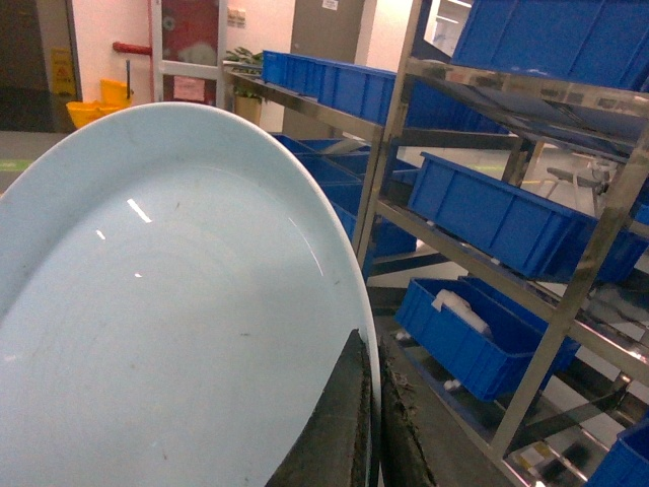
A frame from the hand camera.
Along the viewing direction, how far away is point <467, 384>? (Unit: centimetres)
119.8
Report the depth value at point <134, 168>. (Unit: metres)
0.149
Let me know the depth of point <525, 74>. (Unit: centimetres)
91.9
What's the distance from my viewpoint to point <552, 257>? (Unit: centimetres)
92.6
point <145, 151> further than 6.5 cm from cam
Yep.
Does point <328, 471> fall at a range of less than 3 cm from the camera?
Nope.
